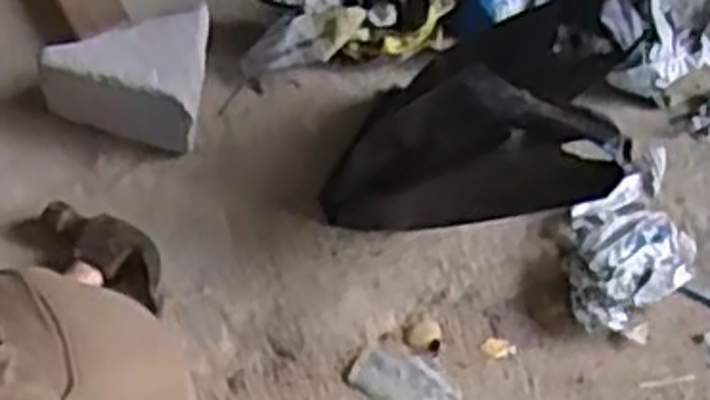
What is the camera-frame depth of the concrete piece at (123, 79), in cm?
91.1
